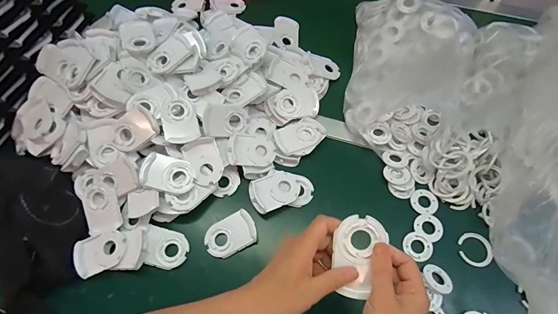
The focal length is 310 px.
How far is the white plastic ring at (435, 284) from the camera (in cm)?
46.8
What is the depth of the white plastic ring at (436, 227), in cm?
50.5
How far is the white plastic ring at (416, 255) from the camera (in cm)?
49.7
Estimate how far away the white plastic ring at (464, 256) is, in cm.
49.3
